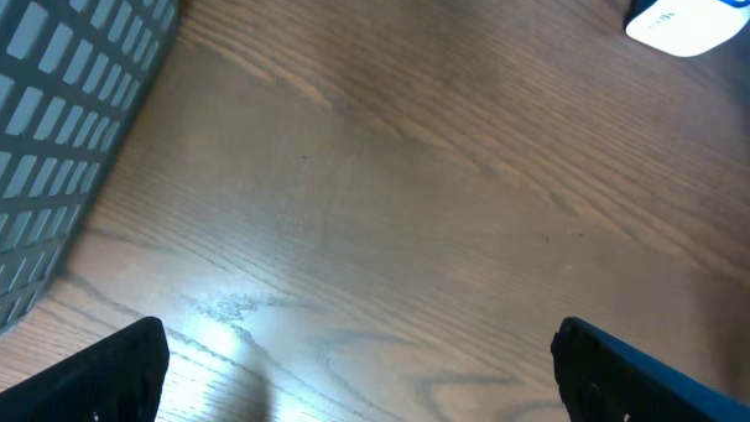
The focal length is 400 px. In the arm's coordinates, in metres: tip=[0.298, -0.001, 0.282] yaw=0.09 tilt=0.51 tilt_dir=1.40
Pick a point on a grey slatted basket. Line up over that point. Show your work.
Grey slatted basket: pixel (66, 36)
Spot straight below the gripper: (310, 245)
Gap right in the image ~ -0.138 m
Gap up in the image ~ 0.124 m
Image right, in the arm's axes = (cos(yaw), sin(yaw)) = (cos(0.09), sin(0.09)) = (0.996, 0.090)
Image up, in the arm's axes = (-sin(yaw), cos(yaw)) = (-0.090, 0.996)
Move = gap right * image right + gap up * image up = -0.138 * (0.996, 0.090) + 0.124 * (-0.090, 0.996) = (-0.149, 0.111) m
Goal = tip + move = (0.298, -0.001) + (-0.149, 0.111) = (0.149, 0.110) m
Length of the move = sqrt((-0.149)**2 + 0.111**2) = 0.186 m
Lined up before moving (within 0.02 m)? 0.186 >= 0.02, so no
